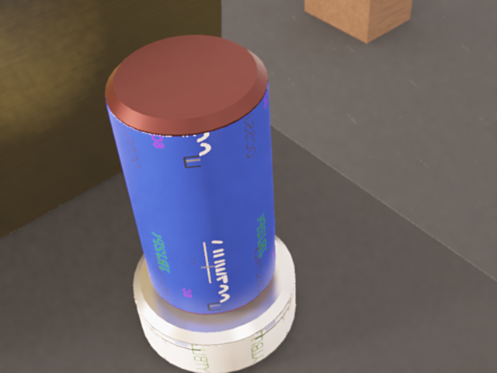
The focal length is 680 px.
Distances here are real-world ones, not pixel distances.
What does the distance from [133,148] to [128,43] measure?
0.150 meters

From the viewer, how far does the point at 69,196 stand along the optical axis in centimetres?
44.7

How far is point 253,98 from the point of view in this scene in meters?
0.264

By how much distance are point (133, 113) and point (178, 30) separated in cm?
17.5

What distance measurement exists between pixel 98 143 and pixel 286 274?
0.519ft

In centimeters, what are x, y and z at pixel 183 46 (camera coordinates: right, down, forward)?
(-2.7, -5.9, 28.9)

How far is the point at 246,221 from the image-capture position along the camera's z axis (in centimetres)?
29.8

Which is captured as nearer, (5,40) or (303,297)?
(5,40)

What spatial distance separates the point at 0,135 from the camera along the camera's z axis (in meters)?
0.378

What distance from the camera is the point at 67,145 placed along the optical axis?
0.417 m

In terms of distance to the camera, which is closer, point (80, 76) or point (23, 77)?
point (23, 77)

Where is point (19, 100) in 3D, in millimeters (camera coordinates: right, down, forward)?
(-124, -47, 372)

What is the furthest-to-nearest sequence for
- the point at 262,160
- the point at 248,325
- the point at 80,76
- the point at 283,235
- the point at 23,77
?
1. the point at 283,235
2. the point at 80,76
3. the point at 23,77
4. the point at 248,325
5. the point at 262,160

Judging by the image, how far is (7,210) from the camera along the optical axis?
417 mm

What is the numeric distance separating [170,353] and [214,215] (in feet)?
0.325

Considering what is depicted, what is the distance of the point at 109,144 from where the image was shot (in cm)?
44.1

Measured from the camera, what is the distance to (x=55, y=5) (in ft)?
1.149
